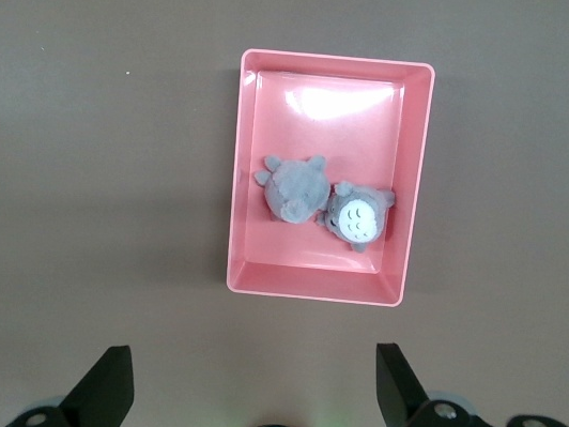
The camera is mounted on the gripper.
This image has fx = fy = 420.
### which is deeper the surface at (x=72, y=335) or the surface at (x=419, y=94)
surface at (x=72, y=335)

### From the camera, how far is the surface at (x=477, y=317) (m)? Number only.
0.671

### How far is the surface at (x=496, y=91) from where the picture was taken (m)? Number only.
0.595

